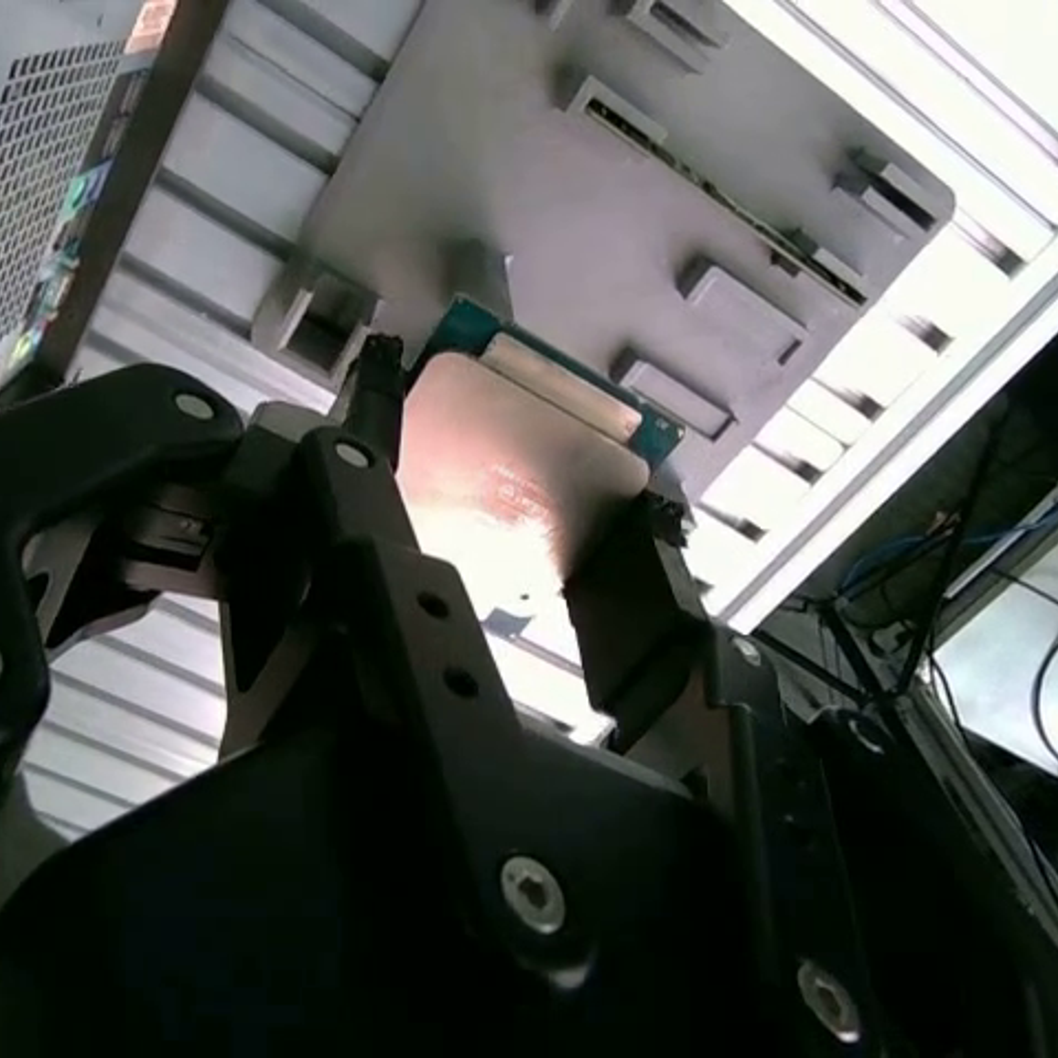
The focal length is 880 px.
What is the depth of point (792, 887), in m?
0.07
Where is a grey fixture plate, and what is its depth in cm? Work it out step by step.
Location: (466, 153)
Edge pixels: (389, 80), (848, 330)
Size in pixels = sqrt((848 - 389)^2 + (330 - 80)^2) = 523 px
Physical size: about 21.5 cm
Depth = focal length * physical size / size in pixels = 880 * 21.5 / 523 = 36.2 cm
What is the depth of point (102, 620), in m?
0.10
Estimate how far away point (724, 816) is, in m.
0.09
